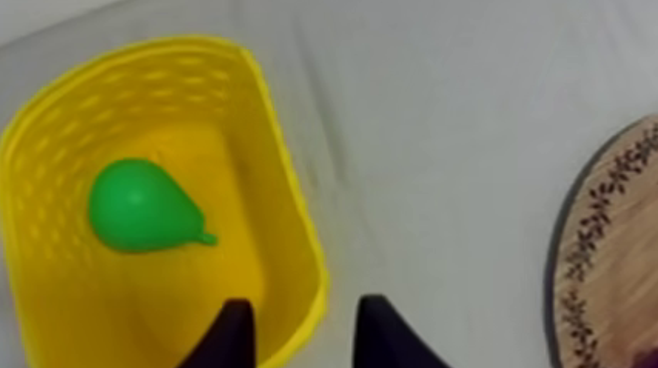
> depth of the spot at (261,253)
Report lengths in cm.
The camera is 45.1 centimetres from the spot at (261,253).
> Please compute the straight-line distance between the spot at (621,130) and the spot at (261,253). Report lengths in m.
About 0.321 metres, straight-line.
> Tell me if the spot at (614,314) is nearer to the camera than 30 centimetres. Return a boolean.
False
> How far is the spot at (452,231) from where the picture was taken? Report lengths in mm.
Approximately 457 millimetres.
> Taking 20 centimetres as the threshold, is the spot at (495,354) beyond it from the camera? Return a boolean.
True
